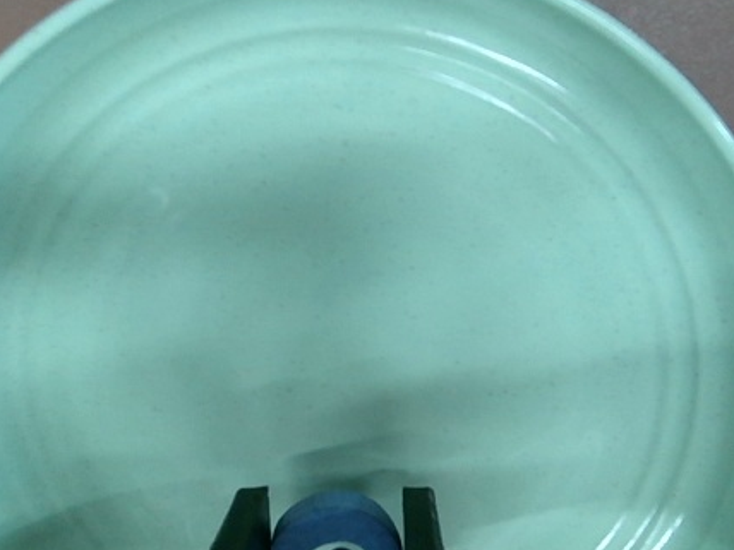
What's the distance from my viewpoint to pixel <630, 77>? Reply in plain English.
In this image, the depth of pixel <630, 77> is roughly 13.9 centimeters.
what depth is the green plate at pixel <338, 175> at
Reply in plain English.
From the lens, the green plate at pixel <338, 175> is about 14.9 centimeters away.
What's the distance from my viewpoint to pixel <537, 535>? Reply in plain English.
The range from the camera to pixel <537, 535> is 16.6 centimeters.
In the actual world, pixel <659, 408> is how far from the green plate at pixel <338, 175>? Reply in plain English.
Measured in 3D, the distance from pixel <659, 408> to the green plate at pixel <338, 175> is 9.5 centimeters.
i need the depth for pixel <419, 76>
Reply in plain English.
The depth of pixel <419, 76> is 14.2 centimeters.
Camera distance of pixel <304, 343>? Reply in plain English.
From the viewpoint of this photo, pixel <304, 343> is 15.9 centimeters away.
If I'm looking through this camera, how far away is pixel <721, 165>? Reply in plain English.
Measured from the camera, pixel <721, 165> is 14.1 centimeters away.
